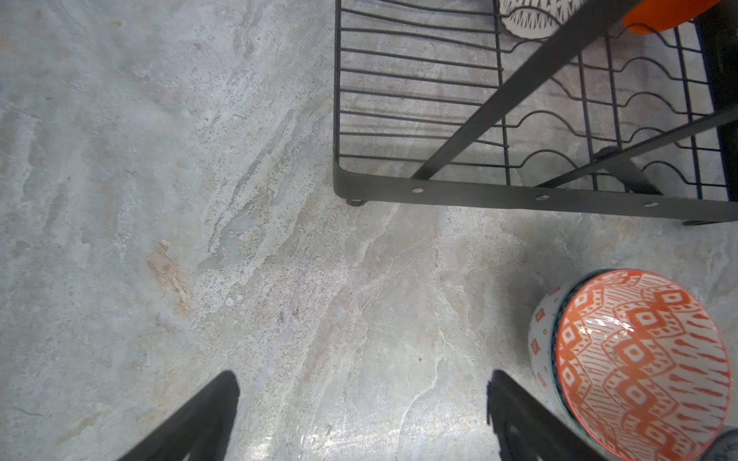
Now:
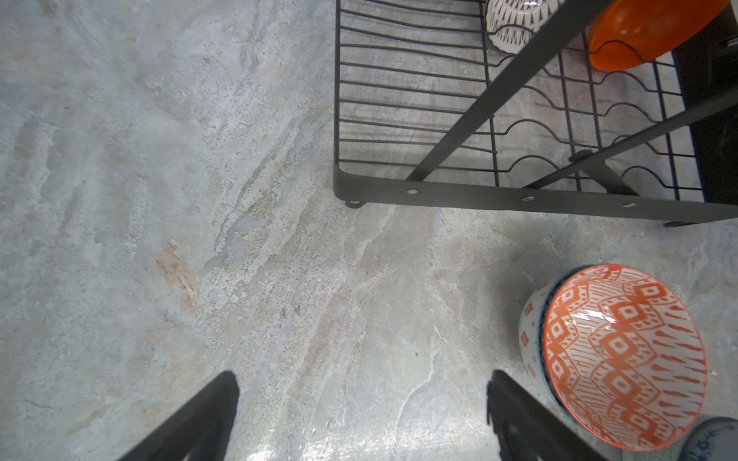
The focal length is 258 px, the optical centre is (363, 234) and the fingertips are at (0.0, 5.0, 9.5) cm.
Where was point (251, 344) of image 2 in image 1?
[247, 349]
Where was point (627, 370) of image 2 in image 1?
[643, 379]
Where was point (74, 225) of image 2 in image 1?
[60, 225]
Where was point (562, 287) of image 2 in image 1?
[577, 293]
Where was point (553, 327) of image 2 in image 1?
[564, 333]
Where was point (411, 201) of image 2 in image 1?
[416, 200]
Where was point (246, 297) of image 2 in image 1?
[242, 301]
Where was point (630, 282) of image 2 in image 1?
[650, 288]
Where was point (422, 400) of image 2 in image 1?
[425, 407]
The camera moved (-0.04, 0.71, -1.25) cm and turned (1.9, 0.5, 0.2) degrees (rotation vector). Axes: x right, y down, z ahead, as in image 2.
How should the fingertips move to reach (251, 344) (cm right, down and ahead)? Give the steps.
Match in image 1: (247, 349)
Lens distortion: small
Without the rotation = (247, 349) rotated by (-1.9, -0.5, -0.2) degrees = (243, 360)
Shift in y = 360 - 344 = 16 px
Pixels from centre = 360 - 234 = 126 px
Depth = (focal length * move down - pixels from centre * move ahead) / shift = (258 * 0.71 - 126 * (-1.25)) / 16 = (183.18 - (-157.5)) / 16 = 340.68 / 16 = 21.3 cm
Right of the camera: about -9.3 cm
Down from the camera: about 8.5 cm
Offset = (right, down, depth) - fingertips = (-9.3, 8.5, 21.3) - (0.0, 5.0, 9.5) = (-9.3, 3.5, 11.8) cm
Between the fingers? no
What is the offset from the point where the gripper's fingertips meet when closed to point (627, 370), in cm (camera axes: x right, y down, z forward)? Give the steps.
Match in image 1: (643, 379)
Lens distortion: small
Without the rotation = (643, 379) rotated by (-1.9, -0.5, -0.2) degrees = (644, 388)
Shift in y = 388 - 370 = 18 px
Pixels from centre = 388 - 234 = 154 px
Depth = (focal length * move down - pixels from centre * move ahead) / shift = (258 * 0.71 - 154 * (-1.25)) / 18 = (183.18 - (-192.5)) / 18 = 375.68 / 18 = 20.9 cm
Right of the camera: about 21.5 cm
Down from the camera: about 10.3 cm
Offset = (right, down, depth) - fingertips = (21.5, 10.3, 20.9) - (0.0, 5.0, 9.5) = (21.5, 5.3, 11.4) cm
Between the fingers? no
